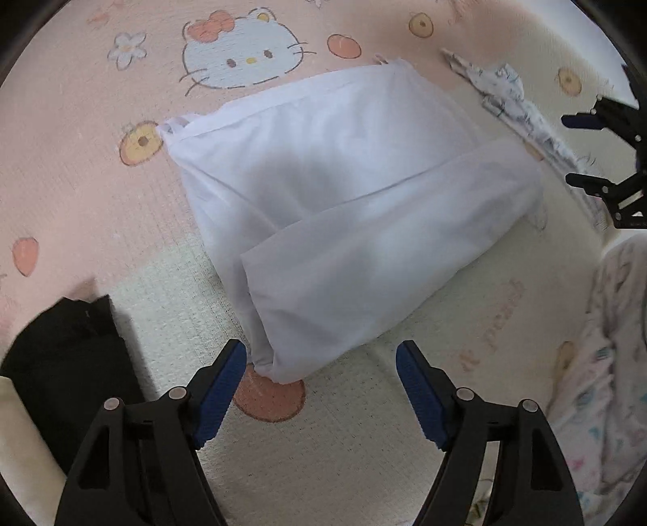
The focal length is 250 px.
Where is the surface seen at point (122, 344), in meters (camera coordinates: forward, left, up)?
(0.164, 0.179, -0.064)

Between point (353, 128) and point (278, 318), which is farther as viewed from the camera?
point (353, 128)

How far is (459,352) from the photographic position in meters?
0.173

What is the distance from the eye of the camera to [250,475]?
0.144 meters

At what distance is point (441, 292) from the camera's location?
188mm

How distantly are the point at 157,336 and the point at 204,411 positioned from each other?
0.487ft

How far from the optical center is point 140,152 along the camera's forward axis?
0.741 ft

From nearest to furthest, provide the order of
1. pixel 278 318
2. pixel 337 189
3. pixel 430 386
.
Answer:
pixel 430 386 → pixel 278 318 → pixel 337 189

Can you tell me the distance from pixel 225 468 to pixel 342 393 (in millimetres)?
118

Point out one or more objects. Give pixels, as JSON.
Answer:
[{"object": "white garment", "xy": [356, 211]}, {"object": "mat", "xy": [101, 182]}]

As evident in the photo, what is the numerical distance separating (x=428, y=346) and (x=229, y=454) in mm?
179

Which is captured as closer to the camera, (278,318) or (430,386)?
(430,386)

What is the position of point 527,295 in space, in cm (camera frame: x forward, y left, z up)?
(18.4, -19.9, -2.2)

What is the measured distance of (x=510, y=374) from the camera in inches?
6.49

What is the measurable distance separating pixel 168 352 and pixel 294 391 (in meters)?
0.108

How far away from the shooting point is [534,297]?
7.21 inches

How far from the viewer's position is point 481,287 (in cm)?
18.7

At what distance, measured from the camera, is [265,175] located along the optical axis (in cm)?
21.4
